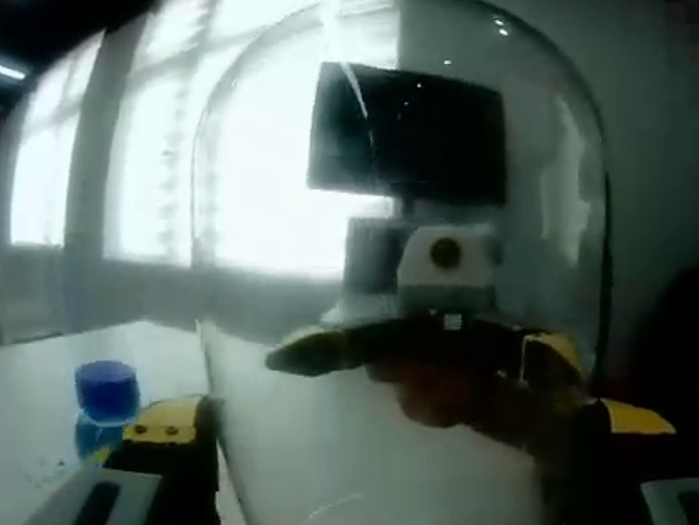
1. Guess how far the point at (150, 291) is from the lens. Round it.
The depth at the point at (150, 291) is 174 centimeters.
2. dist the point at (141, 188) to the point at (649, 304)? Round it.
The real-world distance between the point at (141, 188) and the point at (649, 304) is approximately 246 centimeters.
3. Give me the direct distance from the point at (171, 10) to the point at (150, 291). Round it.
The direct distance between the point at (171, 10) and the point at (150, 291) works out to 193 centimeters.
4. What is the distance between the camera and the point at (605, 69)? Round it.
The camera is separated from the point at (605, 69) by 93 centimeters.
